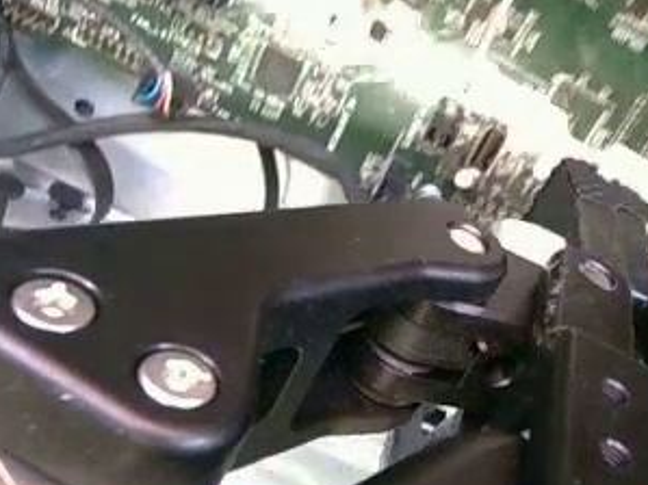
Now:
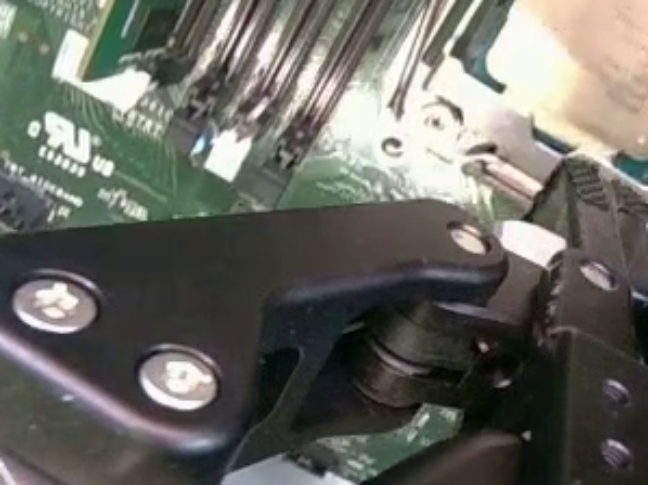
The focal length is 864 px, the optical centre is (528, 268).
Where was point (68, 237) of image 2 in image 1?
on the gripper
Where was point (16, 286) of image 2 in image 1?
on the gripper
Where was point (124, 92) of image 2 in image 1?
out of view
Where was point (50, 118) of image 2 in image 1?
out of view
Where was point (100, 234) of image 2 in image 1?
on the gripper
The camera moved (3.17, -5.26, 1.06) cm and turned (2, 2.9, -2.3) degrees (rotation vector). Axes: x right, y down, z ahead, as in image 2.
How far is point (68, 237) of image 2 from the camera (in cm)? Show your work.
Match in image 1: it moves with the camera, so can't triangulate
Depth by eye ≈ 7.6 cm
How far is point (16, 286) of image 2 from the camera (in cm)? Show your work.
Match in image 1: it moves with the camera, so can't triangulate
Depth by eye ≈ 6.8 cm
